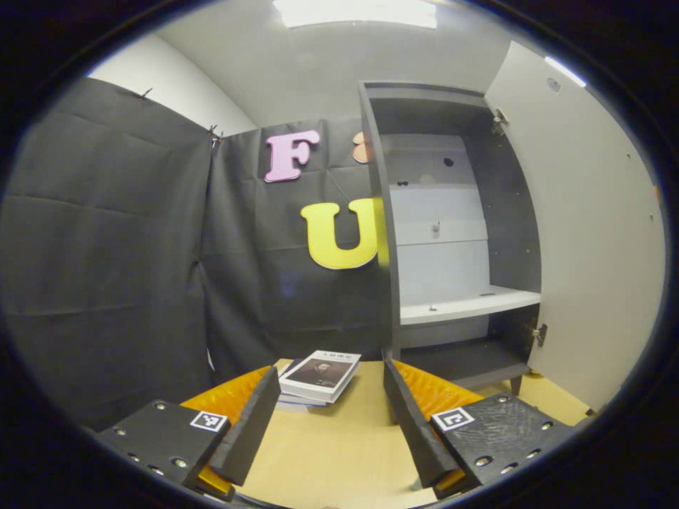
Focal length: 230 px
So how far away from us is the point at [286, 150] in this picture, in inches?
It's about 41.2 inches away.
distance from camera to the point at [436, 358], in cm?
Around 53.6 centimeters.
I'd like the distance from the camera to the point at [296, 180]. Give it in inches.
The depth is 40.1 inches.
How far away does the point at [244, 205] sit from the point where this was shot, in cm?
The camera is 99.7 centimeters from the point at [244, 205].
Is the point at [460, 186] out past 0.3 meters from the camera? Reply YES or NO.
YES
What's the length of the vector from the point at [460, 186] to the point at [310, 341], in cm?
Close to 93.7 centimeters.
